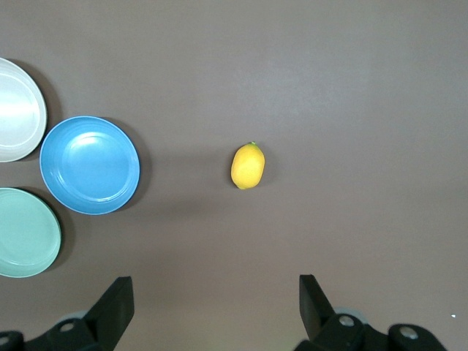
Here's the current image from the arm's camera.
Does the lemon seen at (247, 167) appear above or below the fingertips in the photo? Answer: Above.
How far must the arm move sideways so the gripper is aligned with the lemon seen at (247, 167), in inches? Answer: 1.4 inches to the right.
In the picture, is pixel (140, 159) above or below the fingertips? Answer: Above.
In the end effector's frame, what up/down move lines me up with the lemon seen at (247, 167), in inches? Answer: 1.3 inches up.
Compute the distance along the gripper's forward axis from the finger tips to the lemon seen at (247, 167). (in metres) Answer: 0.371 metres.
